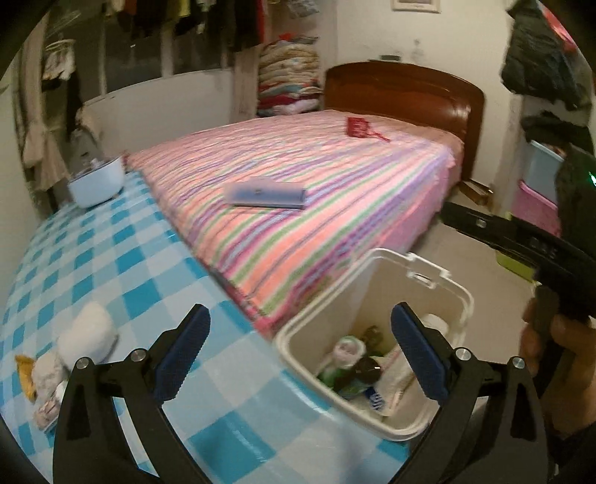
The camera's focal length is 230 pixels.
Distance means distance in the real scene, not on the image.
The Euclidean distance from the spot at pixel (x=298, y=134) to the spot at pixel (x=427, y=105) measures 139 centimeters.
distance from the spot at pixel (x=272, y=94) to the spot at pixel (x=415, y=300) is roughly 267 centimeters
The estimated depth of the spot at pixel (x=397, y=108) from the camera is 167 centimeters.
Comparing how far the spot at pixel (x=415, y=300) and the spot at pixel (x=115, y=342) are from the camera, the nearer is the spot at pixel (x=115, y=342).
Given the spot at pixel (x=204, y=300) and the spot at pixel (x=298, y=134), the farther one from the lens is the spot at pixel (x=298, y=134).
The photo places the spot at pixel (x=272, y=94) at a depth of 220 centimeters.
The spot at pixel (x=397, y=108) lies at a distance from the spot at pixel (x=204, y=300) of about 216 centimeters.
